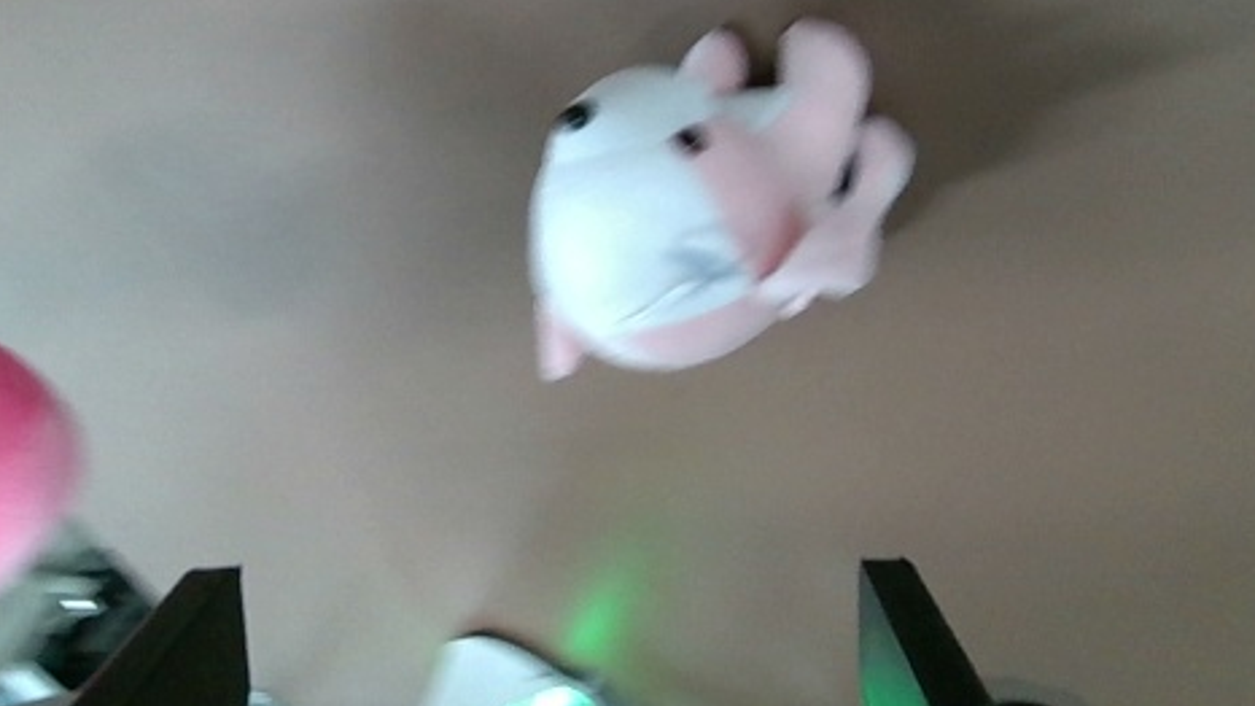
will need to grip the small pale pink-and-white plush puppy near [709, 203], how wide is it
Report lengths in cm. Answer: 10.5 centimeters.
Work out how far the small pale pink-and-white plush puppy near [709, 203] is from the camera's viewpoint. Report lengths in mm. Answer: 360 millimeters.
